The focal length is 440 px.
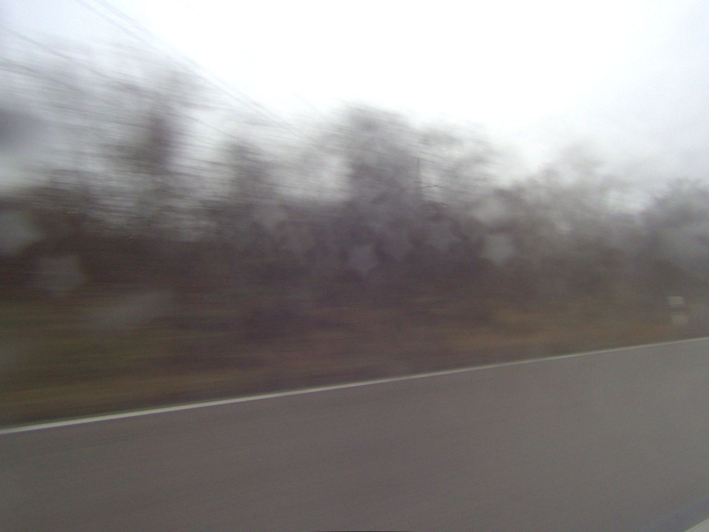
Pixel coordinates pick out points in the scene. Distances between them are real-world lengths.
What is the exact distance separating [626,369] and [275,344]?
607 cm

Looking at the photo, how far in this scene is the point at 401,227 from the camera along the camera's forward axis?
487 inches

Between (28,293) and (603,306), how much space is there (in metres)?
15.5

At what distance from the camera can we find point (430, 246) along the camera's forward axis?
42.2 ft

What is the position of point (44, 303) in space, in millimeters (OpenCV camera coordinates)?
(-5262, 620, 7565)

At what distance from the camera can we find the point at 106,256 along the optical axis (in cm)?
844

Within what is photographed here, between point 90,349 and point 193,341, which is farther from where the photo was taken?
point 193,341

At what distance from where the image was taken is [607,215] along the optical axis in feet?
59.7

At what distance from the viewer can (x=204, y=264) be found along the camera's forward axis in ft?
31.0

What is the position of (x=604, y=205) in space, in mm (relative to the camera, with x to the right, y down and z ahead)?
(10120, -2354, 17411)

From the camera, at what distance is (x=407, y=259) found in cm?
1242

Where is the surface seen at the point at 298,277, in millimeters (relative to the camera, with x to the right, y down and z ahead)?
(-1322, 268, 10436)

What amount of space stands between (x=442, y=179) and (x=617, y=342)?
6.52 m

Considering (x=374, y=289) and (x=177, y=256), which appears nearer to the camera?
(x=177, y=256)

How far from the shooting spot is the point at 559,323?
1241cm

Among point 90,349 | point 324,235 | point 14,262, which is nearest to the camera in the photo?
point 90,349

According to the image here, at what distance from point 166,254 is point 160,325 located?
1.99 metres

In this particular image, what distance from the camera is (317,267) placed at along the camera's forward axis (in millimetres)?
10893

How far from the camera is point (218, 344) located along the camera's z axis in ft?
26.3

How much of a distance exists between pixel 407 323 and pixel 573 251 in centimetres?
901

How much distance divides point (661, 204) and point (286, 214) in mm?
18525

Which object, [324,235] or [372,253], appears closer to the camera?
[324,235]

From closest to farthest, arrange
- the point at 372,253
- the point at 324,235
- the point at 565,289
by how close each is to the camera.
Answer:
the point at 324,235
the point at 372,253
the point at 565,289
